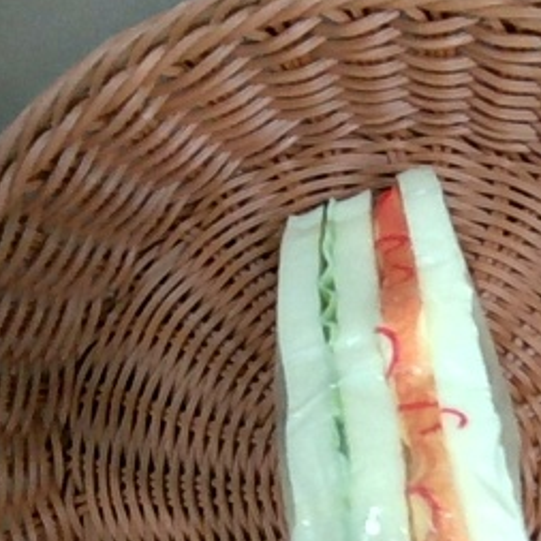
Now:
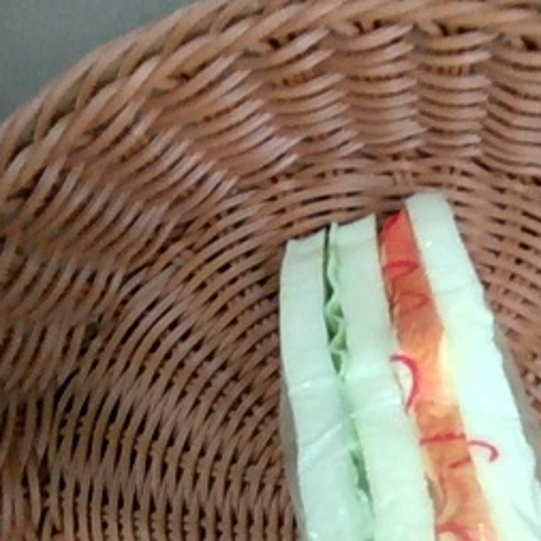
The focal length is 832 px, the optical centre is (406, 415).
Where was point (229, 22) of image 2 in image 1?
[229, 12]
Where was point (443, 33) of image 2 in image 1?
[428, 18]
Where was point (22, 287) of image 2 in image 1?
[43, 263]
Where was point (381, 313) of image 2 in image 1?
[370, 286]
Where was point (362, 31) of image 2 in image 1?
[352, 18]
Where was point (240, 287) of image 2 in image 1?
[245, 261]
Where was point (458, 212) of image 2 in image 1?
[448, 188]
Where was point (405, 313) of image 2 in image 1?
[391, 286]
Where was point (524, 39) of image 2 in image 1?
[504, 22]
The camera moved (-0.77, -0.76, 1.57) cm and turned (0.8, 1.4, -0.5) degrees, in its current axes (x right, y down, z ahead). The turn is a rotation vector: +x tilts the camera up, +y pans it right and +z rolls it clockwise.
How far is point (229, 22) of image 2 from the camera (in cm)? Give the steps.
In image 1: (229, 12)
Lens distortion: small
Without the rotation = (229, 12) rotated by (-0.8, -1.4, 0.5) degrees = (212, 22)
Disparity in x = 212 - 229 = -17 px
Pixels from centre = 212 - 406 = -194 px
Depth = (focal length * move right - pixels from centre * move ahead) / disparity = (832 * (-0.77) - (-194) * 1.57) / (-17) = (-640.64 - (-304.58)) / (-17) = -336.06 / (-17) = 19.8 cm
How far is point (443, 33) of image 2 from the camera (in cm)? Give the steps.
In image 1: (428, 18)
Lens distortion: small
Without the rotation = (428, 18) rotated by (-0.8, -1.4, 0.5) degrees = (411, 32)
Disparity in x = 411 - 443 = -32 px
Pixels from centre = 411 - 406 = 5 px
Depth = (focal length * move right - pixels from centre * move ahead) / disparity = (832 * (-0.77) - 5 * 1.57) / (-32) = (-640.64 - 7.85) / (-32) = -648.49 / (-32) = 20.3 cm
